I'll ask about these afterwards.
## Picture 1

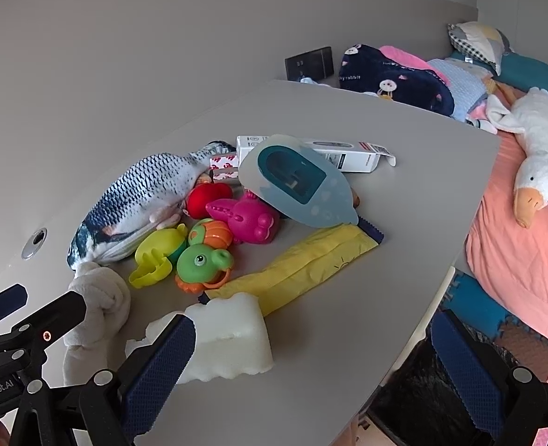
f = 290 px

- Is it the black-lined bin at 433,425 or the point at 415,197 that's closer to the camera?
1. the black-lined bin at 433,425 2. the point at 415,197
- 2. the point at 415,197
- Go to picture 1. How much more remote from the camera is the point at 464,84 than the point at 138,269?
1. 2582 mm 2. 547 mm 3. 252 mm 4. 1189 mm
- 2. 547 mm
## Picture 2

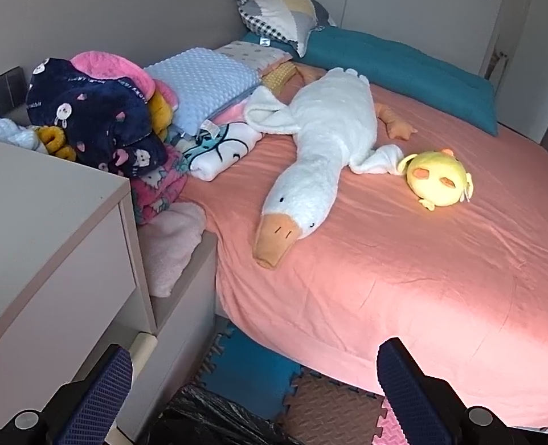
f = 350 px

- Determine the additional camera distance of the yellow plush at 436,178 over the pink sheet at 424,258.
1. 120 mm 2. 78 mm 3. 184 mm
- 1. 120 mm
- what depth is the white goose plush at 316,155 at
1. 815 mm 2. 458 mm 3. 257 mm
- 1. 815 mm
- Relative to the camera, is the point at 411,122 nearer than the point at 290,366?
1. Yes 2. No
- 2. No
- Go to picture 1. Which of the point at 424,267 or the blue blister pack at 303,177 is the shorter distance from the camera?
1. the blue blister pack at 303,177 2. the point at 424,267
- 2. the point at 424,267
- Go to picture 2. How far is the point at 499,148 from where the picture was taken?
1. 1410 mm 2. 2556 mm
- 1. 1410 mm
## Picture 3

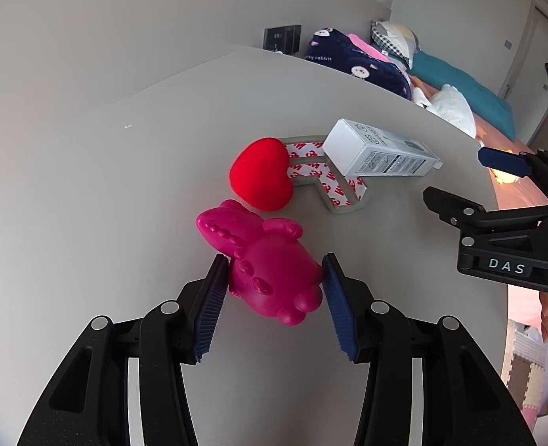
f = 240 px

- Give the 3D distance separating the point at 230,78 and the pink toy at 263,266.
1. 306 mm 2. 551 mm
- 1. 306 mm
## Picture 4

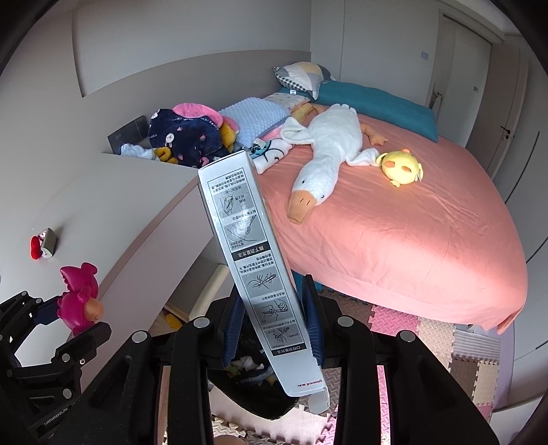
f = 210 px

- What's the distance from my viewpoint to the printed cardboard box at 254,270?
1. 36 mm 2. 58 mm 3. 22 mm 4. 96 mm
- 4. 96 mm
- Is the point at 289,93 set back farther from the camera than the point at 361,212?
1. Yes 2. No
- 1. Yes
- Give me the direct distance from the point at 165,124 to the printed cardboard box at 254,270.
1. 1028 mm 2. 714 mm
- 2. 714 mm
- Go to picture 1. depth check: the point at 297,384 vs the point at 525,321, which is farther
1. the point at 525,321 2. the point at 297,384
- 1. the point at 525,321
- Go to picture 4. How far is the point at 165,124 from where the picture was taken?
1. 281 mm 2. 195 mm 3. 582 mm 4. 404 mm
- 3. 582 mm
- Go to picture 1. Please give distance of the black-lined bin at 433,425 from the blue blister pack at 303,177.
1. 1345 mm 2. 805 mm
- 2. 805 mm
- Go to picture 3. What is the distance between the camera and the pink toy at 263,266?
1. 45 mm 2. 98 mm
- 2. 98 mm
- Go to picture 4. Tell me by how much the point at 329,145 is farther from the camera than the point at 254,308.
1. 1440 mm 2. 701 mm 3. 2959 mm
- 2. 701 mm
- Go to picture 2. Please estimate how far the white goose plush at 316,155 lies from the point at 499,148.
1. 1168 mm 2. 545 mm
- 1. 1168 mm
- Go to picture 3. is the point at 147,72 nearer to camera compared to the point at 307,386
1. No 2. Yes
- 1. No
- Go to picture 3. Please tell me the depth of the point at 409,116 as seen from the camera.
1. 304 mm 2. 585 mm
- 1. 304 mm
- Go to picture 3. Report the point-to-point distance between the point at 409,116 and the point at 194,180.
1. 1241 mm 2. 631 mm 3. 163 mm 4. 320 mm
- 4. 320 mm
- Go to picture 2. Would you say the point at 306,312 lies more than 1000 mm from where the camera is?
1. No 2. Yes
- 1. No
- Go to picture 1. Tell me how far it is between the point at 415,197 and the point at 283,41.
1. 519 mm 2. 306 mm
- 1. 519 mm
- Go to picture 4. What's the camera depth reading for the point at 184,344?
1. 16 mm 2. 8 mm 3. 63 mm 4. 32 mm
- 3. 63 mm
